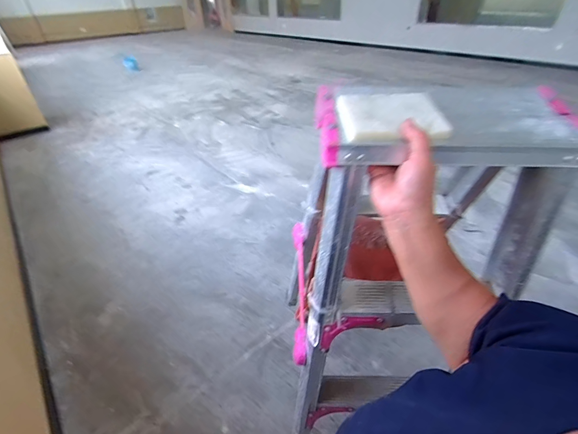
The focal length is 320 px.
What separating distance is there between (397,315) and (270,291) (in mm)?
1273

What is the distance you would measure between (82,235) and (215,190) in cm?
98.7

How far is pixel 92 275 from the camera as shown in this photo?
6.202 feet

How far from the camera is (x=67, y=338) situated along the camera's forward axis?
1546mm

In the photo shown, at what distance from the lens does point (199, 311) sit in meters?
1.656

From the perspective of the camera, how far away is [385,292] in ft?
1.809

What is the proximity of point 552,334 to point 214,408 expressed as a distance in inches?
53.02

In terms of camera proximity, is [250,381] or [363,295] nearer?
[363,295]

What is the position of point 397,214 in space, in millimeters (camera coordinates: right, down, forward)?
(127, -2, 369)

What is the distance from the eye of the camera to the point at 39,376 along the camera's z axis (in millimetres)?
1341

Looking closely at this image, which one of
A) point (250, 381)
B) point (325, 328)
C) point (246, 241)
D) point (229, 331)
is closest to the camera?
point (325, 328)

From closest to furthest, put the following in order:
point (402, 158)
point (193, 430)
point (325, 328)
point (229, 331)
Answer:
point (402, 158)
point (325, 328)
point (193, 430)
point (229, 331)

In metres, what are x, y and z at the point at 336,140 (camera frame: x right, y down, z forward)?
(0.057, -0.092, 0.377)

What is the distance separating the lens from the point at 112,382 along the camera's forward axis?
1.377 m

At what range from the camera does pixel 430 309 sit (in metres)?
0.377

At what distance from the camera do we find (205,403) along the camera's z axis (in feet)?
4.295

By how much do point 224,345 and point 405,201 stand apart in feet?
4.526

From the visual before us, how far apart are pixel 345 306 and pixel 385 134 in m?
0.307

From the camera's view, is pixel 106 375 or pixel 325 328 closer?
pixel 325 328

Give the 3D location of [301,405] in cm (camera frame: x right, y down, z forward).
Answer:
(2.9, 41.9, 70.3)

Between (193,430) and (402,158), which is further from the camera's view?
(193,430)

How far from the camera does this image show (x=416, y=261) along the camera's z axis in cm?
37.5

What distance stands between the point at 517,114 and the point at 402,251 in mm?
249
